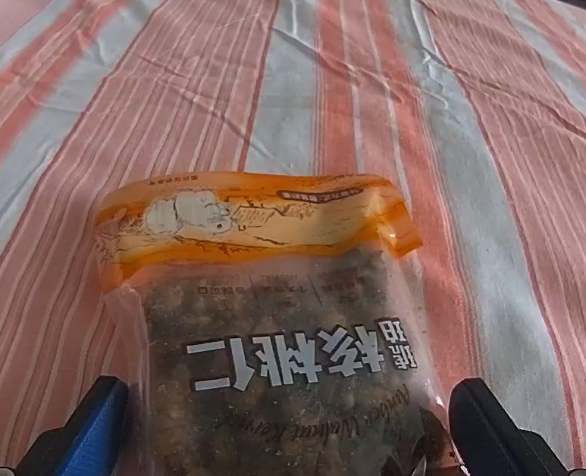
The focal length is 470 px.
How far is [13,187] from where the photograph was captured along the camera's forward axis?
17.0 centimetres

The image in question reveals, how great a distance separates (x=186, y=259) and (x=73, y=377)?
4.9 centimetres

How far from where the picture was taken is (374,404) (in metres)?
0.100

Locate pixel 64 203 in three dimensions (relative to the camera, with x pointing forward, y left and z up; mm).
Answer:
(165, 88, 14)

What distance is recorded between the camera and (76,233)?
0.513 feet

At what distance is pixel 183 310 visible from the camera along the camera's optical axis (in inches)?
4.42

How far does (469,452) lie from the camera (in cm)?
9.1

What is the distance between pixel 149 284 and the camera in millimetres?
118

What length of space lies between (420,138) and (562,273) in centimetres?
8.7

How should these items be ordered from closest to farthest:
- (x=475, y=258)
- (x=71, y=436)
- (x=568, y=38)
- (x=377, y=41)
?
1. (x=71, y=436)
2. (x=475, y=258)
3. (x=377, y=41)
4. (x=568, y=38)

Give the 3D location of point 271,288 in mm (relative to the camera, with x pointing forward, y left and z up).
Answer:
(118, 6, -13)

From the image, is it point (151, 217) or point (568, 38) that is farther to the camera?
point (568, 38)

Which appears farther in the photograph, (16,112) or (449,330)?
(16,112)

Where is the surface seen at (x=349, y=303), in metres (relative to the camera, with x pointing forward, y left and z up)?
(0.116, -0.014, -0.016)

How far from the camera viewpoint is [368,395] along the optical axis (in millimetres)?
101

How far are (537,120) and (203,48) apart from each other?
19.1cm

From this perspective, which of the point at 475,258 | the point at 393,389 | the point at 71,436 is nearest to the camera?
the point at 71,436

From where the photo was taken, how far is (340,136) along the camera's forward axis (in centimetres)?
20.1

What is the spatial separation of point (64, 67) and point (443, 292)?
0.233m

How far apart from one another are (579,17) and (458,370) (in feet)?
1.519

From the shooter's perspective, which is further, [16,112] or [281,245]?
[16,112]

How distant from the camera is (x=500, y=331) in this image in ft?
0.459

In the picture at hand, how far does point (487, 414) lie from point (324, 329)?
4.3cm
